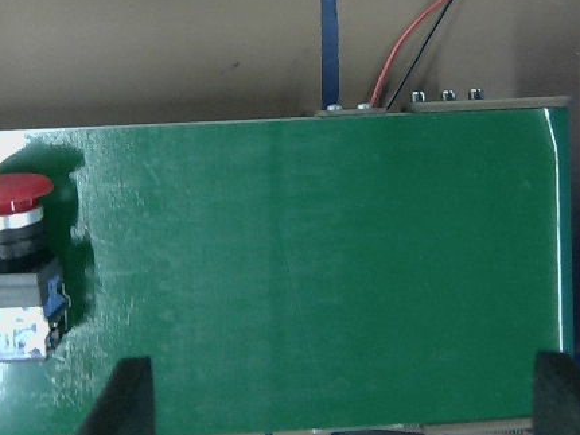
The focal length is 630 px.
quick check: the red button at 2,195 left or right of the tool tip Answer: Left.
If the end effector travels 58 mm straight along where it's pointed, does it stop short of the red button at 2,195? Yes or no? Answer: Yes.
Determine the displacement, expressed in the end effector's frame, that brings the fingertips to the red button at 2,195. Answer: 141 mm to the left / 21 mm up / 119 mm forward.
